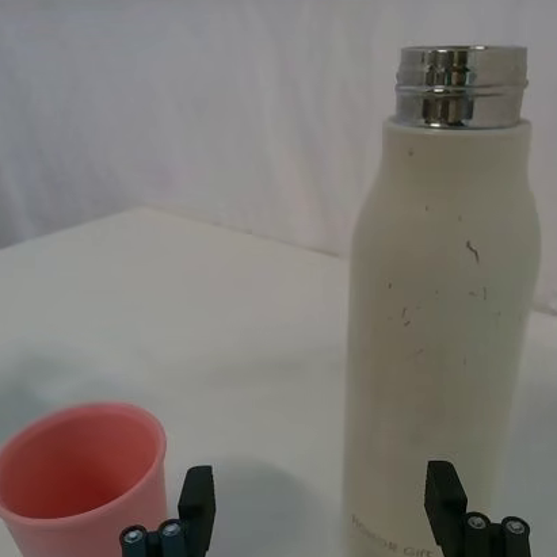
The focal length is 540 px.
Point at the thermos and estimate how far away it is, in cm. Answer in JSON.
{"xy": [441, 353], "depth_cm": 17.1}
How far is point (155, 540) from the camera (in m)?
0.15
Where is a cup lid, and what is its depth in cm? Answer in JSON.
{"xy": [86, 495], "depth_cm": 24.9}
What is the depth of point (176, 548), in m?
0.14
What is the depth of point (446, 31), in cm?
42.7
